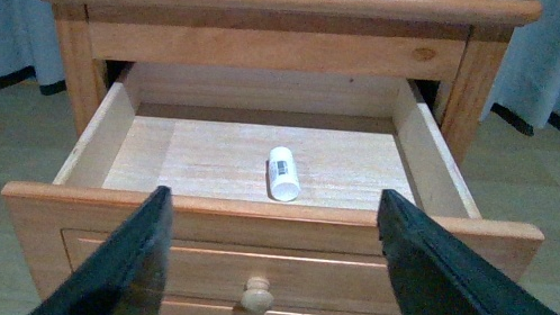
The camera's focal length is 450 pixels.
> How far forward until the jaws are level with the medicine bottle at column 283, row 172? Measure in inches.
10.9 inches.
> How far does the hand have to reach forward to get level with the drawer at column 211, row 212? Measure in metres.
0.143 metres.
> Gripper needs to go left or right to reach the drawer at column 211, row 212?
Left.
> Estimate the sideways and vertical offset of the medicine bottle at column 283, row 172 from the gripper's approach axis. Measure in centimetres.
4.1 centimetres to the right and 20.5 centimetres down.
